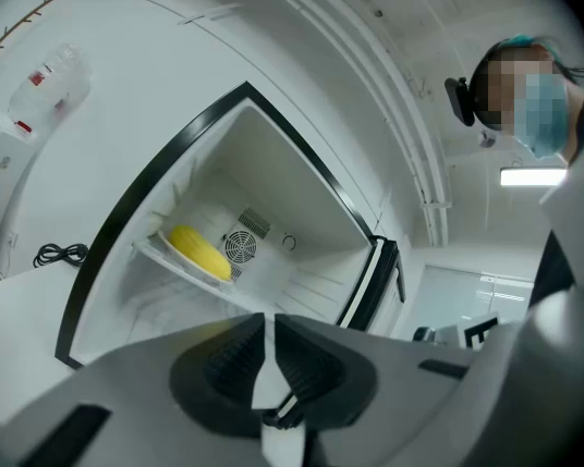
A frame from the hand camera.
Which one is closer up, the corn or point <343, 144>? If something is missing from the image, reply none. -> The corn
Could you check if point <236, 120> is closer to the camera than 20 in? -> Yes
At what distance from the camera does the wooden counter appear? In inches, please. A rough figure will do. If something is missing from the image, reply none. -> none
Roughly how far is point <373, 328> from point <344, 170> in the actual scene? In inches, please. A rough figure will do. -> 52 in
